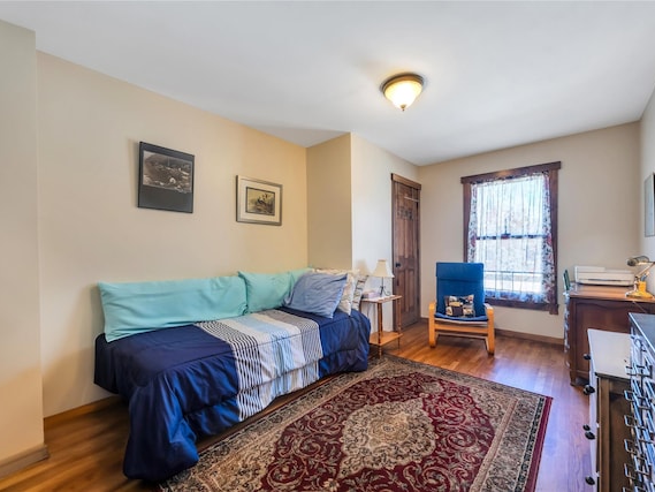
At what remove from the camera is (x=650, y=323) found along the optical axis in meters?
1.04

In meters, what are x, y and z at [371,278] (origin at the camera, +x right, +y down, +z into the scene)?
(0.55, 0.40, 3.62)

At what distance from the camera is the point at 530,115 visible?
9.48 ft

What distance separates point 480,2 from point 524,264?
3.13 metres

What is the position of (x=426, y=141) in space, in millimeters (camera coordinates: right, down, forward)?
(1221, -1288, 3583)

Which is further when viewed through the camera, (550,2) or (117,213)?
(117,213)

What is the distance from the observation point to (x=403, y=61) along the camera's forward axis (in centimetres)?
205

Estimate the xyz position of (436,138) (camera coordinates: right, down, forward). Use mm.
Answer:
(1319, -1287, 3504)

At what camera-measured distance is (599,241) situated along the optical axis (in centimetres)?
325

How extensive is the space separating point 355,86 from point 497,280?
312 centimetres

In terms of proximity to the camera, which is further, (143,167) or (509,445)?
(143,167)

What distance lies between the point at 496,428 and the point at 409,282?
2540 mm

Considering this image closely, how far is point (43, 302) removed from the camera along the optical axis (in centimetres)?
197

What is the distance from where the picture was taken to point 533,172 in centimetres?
362

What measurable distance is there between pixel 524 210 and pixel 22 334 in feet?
15.7

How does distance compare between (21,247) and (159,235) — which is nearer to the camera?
(21,247)

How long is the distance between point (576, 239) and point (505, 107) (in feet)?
6.08

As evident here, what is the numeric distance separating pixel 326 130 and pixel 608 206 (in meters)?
3.23

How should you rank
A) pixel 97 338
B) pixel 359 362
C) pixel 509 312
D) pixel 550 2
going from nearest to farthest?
1. pixel 550 2
2. pixel 97 338
3. pixel 359 362
4. pixel 509 312

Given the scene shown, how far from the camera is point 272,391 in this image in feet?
6.95

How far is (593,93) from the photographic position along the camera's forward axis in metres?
2.49

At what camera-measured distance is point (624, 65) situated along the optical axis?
6.86 feet

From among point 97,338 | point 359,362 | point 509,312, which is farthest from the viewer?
point 509,312
